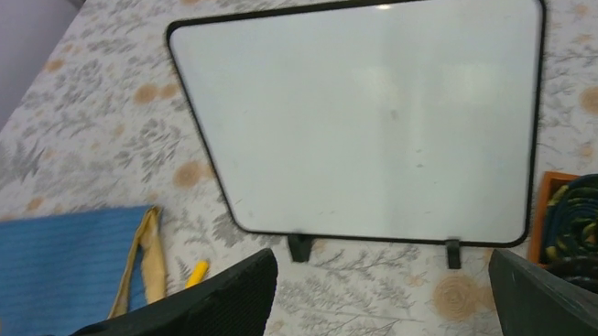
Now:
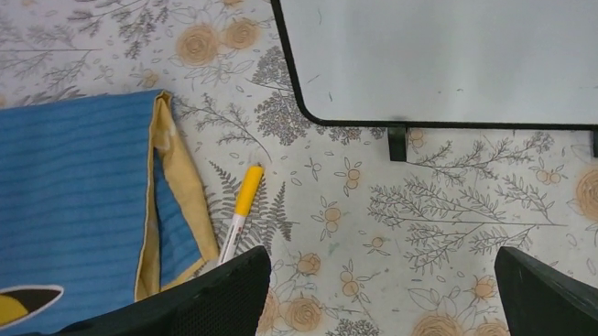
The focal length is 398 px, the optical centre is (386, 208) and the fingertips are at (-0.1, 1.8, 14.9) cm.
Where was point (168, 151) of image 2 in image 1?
[149, 247]
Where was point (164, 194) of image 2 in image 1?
[136, 278]
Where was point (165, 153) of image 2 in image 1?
[146, 249]
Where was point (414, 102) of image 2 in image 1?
[307, 220]
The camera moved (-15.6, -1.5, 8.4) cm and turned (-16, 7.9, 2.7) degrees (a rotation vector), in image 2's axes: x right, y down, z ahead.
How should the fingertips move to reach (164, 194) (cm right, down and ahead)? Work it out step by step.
Same point in image 1: (136, 278)
Lens distortion: small
Without the rotation = (136, 278) rotated by (16, -7.9, -2.7) degrees = (58, 181)
Parallax in x = 58 - 164 = -106 px
Pixels from centre = 58 - 386 = -328 px
Depth = (focal length × move right - pixels from centre × move ahead) / parallax = (398 × (-15.6) - (-328) × 8.4) / (-106) = (-6208.8 - (-2755.2)) / (-106) = -3453.6 / (-106) = 32.6 cm
Right of the camera ≈ -18.5 cm
Down from the camera ≈ -1.2 cm
From the fingertips = (right, down, depth) - fingertips = (-18.5, -1.2, 32.6) - (-0.1, 1.8, 14.9) = (-18.4, -3.0, 17.7) cm
Between the fingers? no
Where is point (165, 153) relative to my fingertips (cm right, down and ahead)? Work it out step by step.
Same point in image 1: (146, 249)
Lens distortion: small
Without the rotation = (146, 249) rotated by (16, -7.9, -2.7) degrees = (61, 149)
Parallax in x = 61 - 165 = -104 px
Pixels from centre = 61 - 386 = -325 px
Depth = (focal length × move right - pixels from centre × move ahead) / parallax = (398 × (-15.6) - (-325) × 8.4) / (-104) = (-6208.8 - (-2730)) / (-104) = -3478.8 / (-104) = 33.5 cm
Right of the camera ≈ -18.8 cm
Down from the camera ≈ -4.7 cm
From the fingertips = (right, down, depth) - fingertips = (-18.8, -4.7, 33.5) - (-0.1, 1.8, 14.9) = (-18.7, -6.5, 18.6) cm
Between the fingers? no
